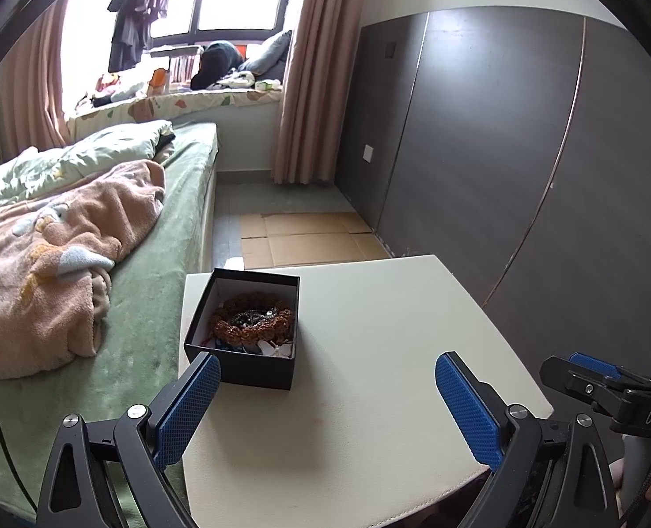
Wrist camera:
depth reading for the black box seen at column 246, row 328	26.1 cm
the spot at column 120, row 144 distance from viewpoint	59.7 cm
the spot at column 347, row 90 depth	145.7 cm
Euclidean the black box seen at column 246, row 328–the spot at column 167, row 265	21.4 cm
the spot at column 232, row 130 to the spot at column 167, row 265 depth separation	111.4 cm
the spot at column 410, row 190 depth value	109.0 cm
the spot at column 398, row 336 distance to camera	33.4 cm
line length the spot at column 398, row 336 to the spot at column 232, row 130	163.6 cm
